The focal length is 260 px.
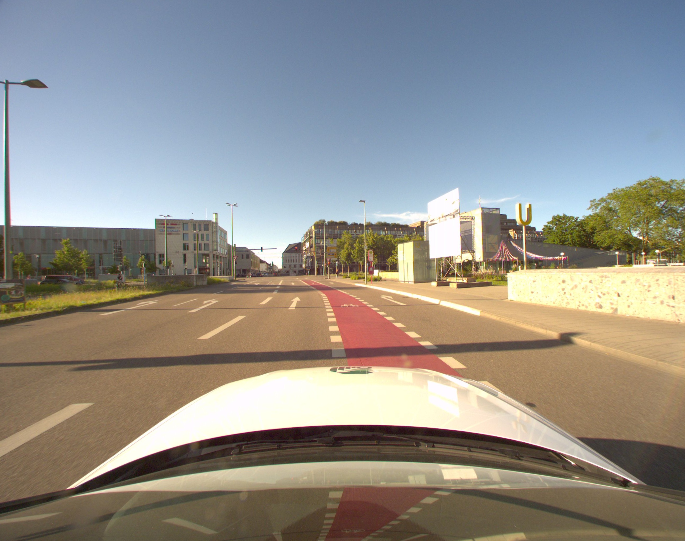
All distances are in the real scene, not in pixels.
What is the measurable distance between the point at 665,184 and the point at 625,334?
8714 centimetres

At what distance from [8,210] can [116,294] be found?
6.00 metres

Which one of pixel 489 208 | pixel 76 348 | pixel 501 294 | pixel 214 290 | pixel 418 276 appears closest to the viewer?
pixel 76 348

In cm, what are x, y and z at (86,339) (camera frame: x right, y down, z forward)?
(-586, 156, 574)

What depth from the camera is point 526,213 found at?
12.1 meters

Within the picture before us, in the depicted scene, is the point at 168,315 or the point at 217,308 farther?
the point at 217,308

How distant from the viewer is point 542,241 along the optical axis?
55.4 m

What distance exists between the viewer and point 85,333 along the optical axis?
20.6ft

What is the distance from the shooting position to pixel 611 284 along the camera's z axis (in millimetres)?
7942

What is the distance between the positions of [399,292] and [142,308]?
1328 cm

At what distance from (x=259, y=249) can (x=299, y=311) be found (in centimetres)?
3953

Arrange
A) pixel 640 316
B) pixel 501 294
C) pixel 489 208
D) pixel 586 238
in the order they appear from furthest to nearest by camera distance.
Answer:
pixel 586 238
pixel 489 208
pixel 501 294
pixel 640 316

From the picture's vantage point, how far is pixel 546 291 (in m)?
9.92

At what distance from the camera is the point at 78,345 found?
17.1 ft

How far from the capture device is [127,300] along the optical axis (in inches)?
503

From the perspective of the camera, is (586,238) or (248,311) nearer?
(248,311)

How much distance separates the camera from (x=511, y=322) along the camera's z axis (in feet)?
23.4

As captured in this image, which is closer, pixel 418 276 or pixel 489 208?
pixel 418 276

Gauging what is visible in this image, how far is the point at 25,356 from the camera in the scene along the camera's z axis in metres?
4.61

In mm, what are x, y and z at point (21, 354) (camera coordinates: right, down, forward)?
(-6006, 1552, 4719)

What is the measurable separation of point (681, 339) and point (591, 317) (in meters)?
2.37

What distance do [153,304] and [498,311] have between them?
46.4 ft

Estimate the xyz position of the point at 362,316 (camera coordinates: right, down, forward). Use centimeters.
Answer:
(51, 154, 842)
